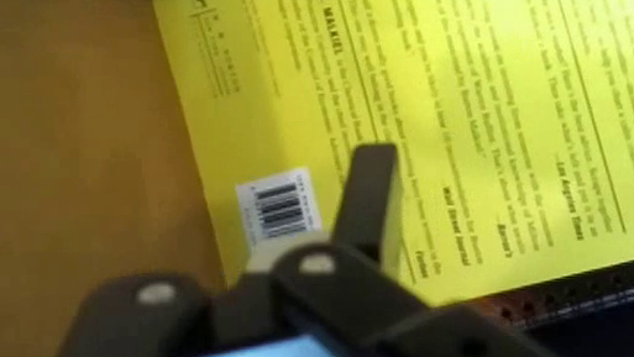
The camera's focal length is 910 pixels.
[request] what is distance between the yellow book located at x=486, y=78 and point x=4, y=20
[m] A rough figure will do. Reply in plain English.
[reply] Around 0.14 meters.
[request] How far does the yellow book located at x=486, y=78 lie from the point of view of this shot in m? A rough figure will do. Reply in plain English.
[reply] 0.30 meters.
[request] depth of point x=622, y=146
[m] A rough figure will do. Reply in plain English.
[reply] 0.28 meters from the camera.
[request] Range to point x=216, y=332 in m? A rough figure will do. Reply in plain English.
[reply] Depth: 0.12 meters.
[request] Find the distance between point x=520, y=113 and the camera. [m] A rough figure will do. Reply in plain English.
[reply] Roughly 0.29 meters.
